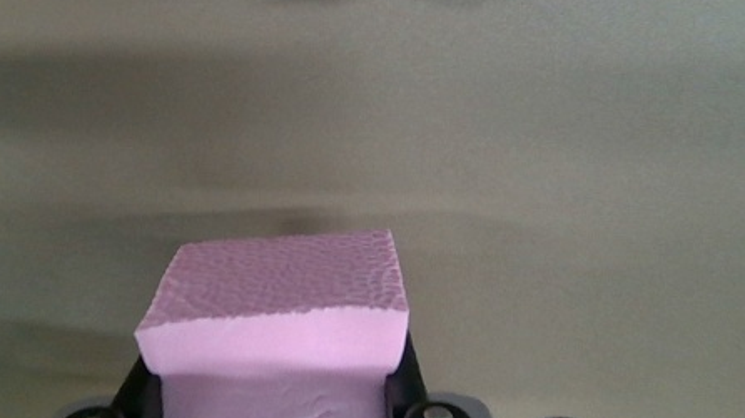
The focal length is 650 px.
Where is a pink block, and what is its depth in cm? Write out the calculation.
Pixel: (273, 338)
Edges: (162, 377), (383, 377)
Apparent size = 383 - 162 = 221 px
Physical size ≈ 4.6 cm
Depth = focal length × physical size / apparent size = 650 × 4.6 / 221 = 13.5 cm
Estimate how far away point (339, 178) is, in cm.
22.8
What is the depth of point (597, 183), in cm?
22.2
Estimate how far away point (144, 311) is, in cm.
24.3
